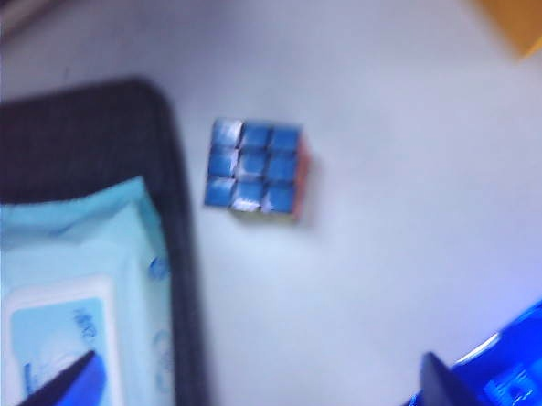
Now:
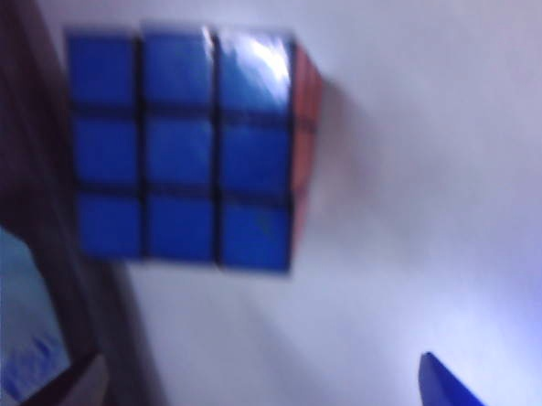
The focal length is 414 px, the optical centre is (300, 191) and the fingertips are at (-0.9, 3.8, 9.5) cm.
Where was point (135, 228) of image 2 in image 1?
[230, 192]
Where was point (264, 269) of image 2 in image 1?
[280, 212]
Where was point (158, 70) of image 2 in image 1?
[248, 135]
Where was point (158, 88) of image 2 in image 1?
[247, 141]
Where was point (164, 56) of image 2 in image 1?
[251, 130]
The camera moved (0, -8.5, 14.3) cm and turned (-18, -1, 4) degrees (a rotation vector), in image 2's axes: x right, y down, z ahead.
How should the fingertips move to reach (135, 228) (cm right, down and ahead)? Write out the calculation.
In image 1: (230, 192)
Lens distortion: small
With the camera's turn undone = (230, 192) rotated by (18, 1, -4) degrees = (230, 63)
Shift in y = 63 - 228 = -165 px
Pixels from centre = 63 - 191 = -128 px
Depth = (focal length × move down - pixels from centre × move ahead) / shift = (414 × (-8.5) - (-128) × 14.3) / (-165) = (-3519 - (-1830.4)) / (-165) = -1688.6 / (-165) = 10.2 cm
Right of the camera = (x - centre x) × depth / focal length = (135 - 300) × 10.2 / 414 = -4.1 cm
Down from the camera = (y - centre y) × depth / focal length = (228 - 191) × 10.2 / 414 = 0.9 cm
Offset = (right, down, depth) - fingertips = (-4.1, 0.9, 10.2) - (-0.9, 3.8, 9.5) = (-3.2, -2.9, 0.7) cm
Would the fingertips close on that exact spot? no
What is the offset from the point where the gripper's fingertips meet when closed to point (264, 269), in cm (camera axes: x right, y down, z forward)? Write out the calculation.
In image 1: (280, 212)
Lens distortion: small
With the camera's turn undone = (280, 212) rotated by (18, 1, -4) degrees = (284, 81)
Shift in y = 81 - 269 = -188 px
Pixels from centre = 81 - 191 = -110 px
Depth = (focal length × move down - pixels from centre × move ahead) / shift = (414 × (-8.5) - (-110) × 14.3) / (-188) = (-3519 - (-1573)) / (-188) = -1946 / (-188) = 10.4 cm
Right of the camera = (x - centre x) × depth / focal length = (264 - 300) × 10.4 / 414 = -0.9 cm
Down from the camera = (y - centre y) × depth / focal length = (269 - 191) × 10.4 / 414 = 2.0 cm
Offset = (right, down, depth) - fingertips = (-0.9, 2.0, 10.4) - (-0.9, 3.8, 9.5) = (0.0, -1.8, 0.9) cm
Would the fingertips close on that exact spot? no
